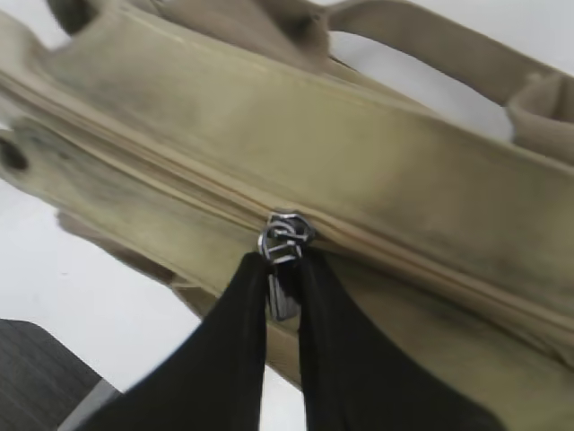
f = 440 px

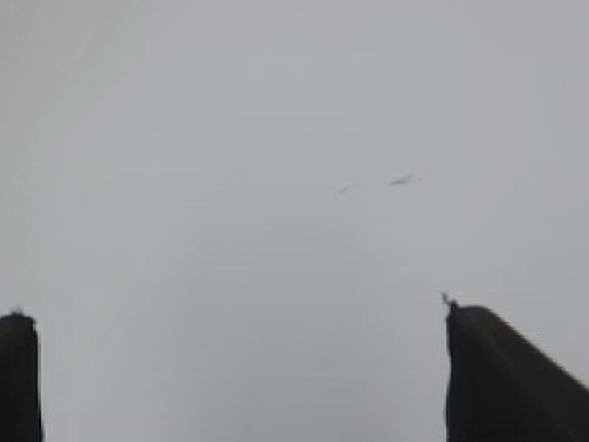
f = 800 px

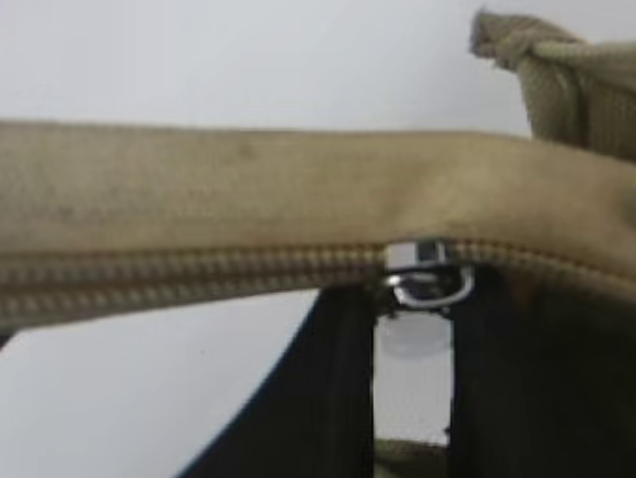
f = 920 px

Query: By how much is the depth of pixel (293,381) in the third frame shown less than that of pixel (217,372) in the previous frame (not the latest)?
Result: 27.3 cm
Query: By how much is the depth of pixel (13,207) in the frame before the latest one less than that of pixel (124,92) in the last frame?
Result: 6.9 cm
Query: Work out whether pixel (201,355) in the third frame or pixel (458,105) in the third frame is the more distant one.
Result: Pixel (201,355) in the third frame
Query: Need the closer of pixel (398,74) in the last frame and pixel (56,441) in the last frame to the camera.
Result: Pixel (398,74) in the last frame
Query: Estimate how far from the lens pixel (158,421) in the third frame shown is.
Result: 42.3 cm
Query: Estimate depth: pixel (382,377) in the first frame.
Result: 6.7 cm
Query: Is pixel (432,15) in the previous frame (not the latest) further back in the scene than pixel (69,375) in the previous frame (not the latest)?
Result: Yes
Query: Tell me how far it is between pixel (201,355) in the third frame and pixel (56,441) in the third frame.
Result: 9.4 cm
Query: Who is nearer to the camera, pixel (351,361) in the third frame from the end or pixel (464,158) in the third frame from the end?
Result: Pixel (351,361) in the third frame from the end
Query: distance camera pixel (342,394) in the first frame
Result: 6.2 cm
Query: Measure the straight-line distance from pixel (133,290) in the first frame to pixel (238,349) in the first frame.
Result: 33.1 cm
